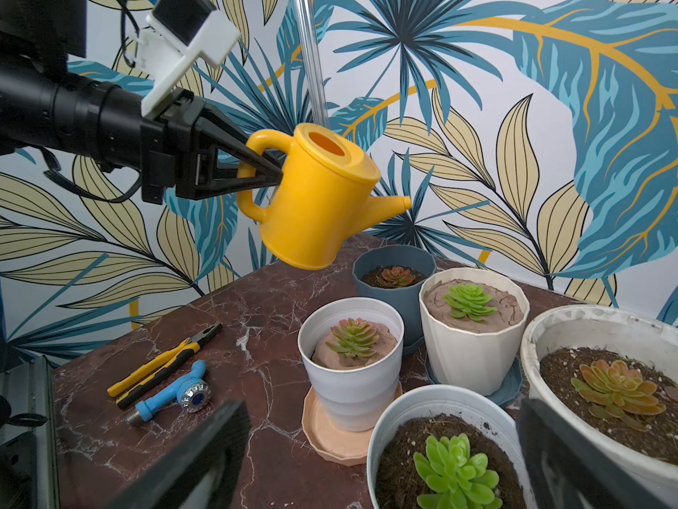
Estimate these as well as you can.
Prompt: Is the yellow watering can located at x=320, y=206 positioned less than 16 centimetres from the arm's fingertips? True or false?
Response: False

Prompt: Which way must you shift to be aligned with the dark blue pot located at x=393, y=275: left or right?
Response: Right

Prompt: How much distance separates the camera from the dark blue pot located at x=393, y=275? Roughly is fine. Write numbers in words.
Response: Forty-seven centimetres

